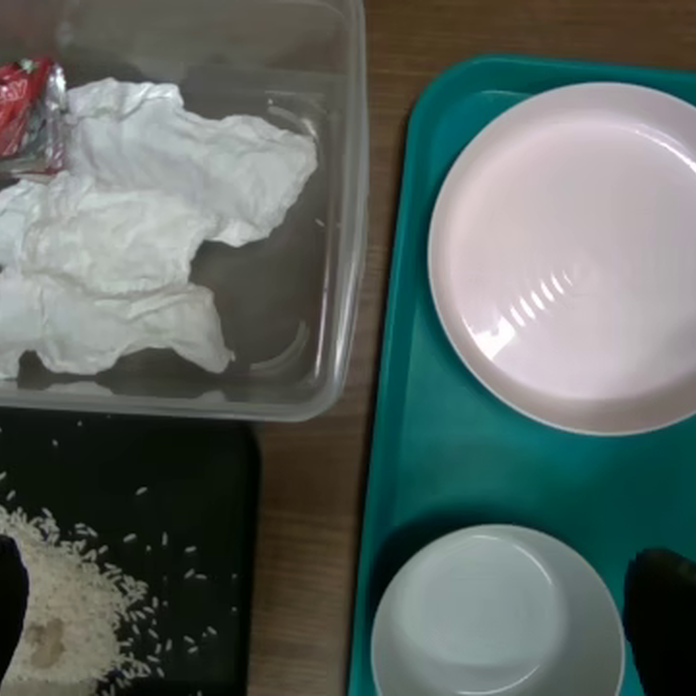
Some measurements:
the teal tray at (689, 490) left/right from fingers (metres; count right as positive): +0.200
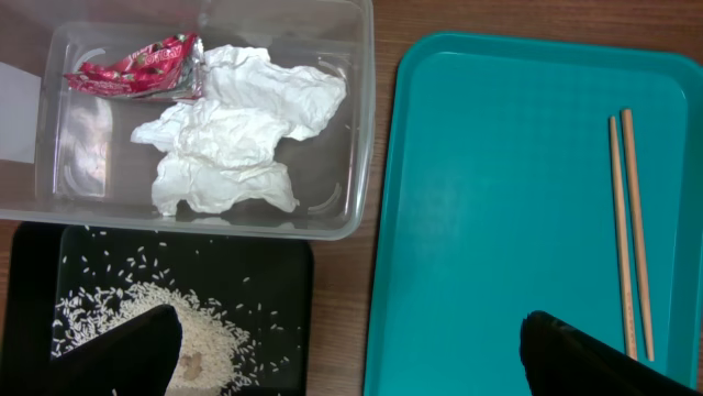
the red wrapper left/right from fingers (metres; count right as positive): -0.177
